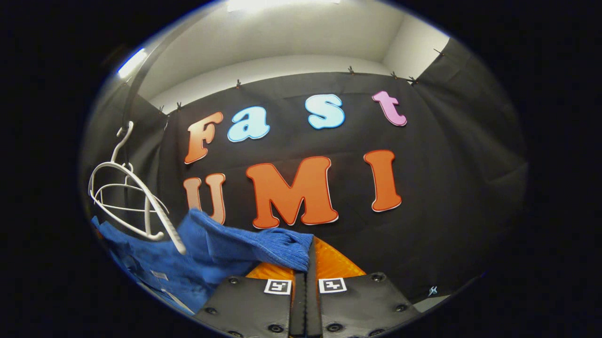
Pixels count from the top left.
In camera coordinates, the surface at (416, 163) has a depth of 60 cm.
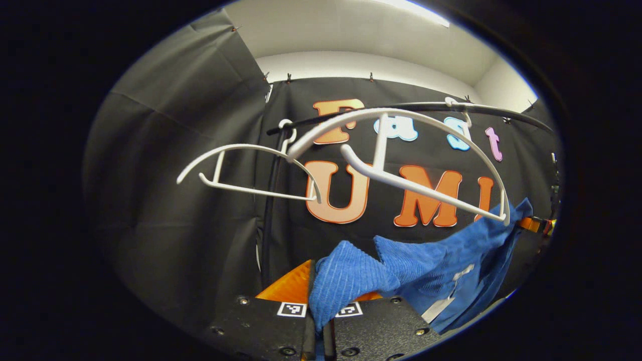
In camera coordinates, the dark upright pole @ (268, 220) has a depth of 30 cm.
